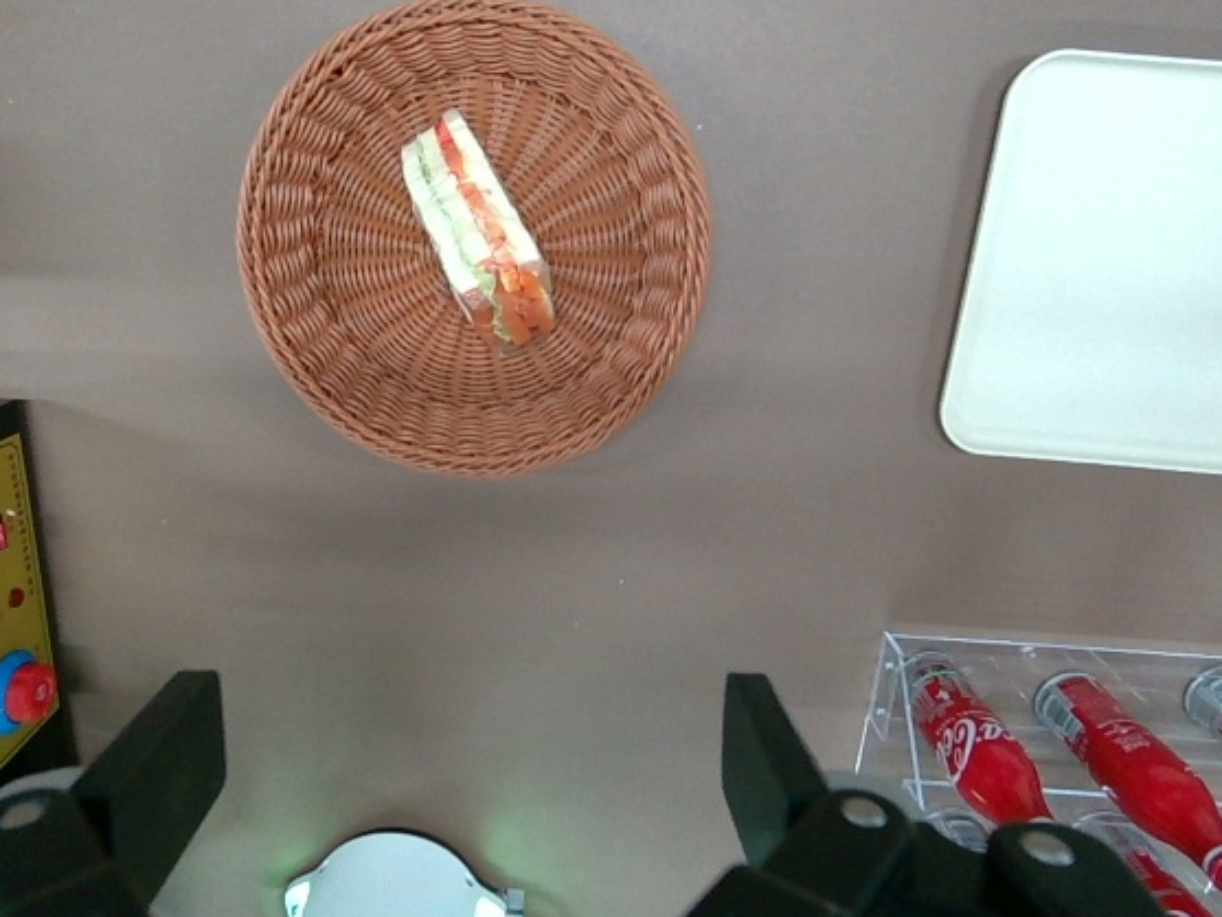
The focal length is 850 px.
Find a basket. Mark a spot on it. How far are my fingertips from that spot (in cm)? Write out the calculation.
Where the fingertips would meet: at (480, 685), depth ≈ 16.3 cm
Basket: at (341, 314), depth ≈ 58.2 cm
Forward = object depth - fingertip depth = 58.2 - 16.3 = 41.9 cm
Right of the fingertips ≈ -12.6 cm
Down from the fingertips ≈ -12.0 cm
Straight-line distance = sqrt(forward^2 + right^2 + down^2) = sqrt(41.9^2 + (-12.6)^2 + (-12.0)^2) = 45.4 cm
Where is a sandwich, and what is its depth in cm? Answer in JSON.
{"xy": [479, 231], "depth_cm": 46.6}
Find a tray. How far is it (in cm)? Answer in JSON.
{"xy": [1109, 270], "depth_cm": 56.6}
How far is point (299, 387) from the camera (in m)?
0.55
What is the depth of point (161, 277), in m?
0.59
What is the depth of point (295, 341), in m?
0.56
